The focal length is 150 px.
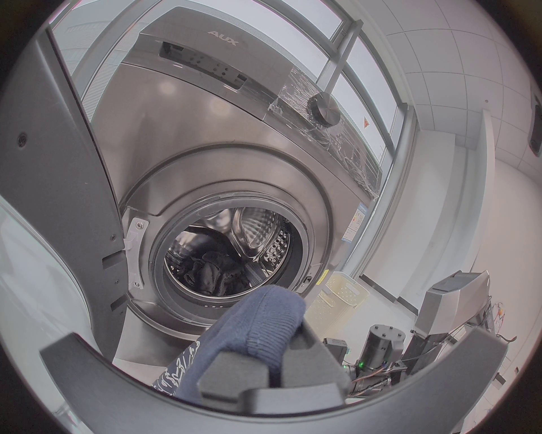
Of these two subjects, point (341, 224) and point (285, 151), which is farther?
point (341, 224)

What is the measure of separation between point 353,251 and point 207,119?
2220 millimetres

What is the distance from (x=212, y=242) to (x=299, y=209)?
1.268 ft

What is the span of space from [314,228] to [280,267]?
16.0 centimetres

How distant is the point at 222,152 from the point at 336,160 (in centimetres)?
20.2

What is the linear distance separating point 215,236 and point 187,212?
0.358 m

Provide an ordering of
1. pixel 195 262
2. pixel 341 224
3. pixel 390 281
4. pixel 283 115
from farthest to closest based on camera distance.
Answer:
pixel 390 281
pixel 195 262
pixel 341 224
pixel 283 115

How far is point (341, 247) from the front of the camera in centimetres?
38.1

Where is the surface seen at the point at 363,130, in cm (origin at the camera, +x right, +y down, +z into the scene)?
(105.7, -97.1, 134.5)

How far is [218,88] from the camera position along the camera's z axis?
0.453 ft

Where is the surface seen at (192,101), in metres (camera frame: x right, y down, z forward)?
(-0.093, -0.136, 0.133)

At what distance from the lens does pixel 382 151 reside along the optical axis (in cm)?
167.8

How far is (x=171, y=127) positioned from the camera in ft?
0.448

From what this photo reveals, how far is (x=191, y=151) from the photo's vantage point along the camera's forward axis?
0.160 metres

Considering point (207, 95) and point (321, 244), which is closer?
point (207, 95)

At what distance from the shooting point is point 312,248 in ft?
1.096

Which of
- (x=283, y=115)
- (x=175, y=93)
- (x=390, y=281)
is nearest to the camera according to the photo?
(x=175, y=93)

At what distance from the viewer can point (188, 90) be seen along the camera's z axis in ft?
0.413

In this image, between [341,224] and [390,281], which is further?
[390,281]

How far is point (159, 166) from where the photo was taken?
15.0cm

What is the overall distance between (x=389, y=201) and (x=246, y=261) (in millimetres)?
2102

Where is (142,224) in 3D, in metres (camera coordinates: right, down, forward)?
(-0.178, 0.011, 0.164)

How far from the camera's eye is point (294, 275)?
1.131 feet
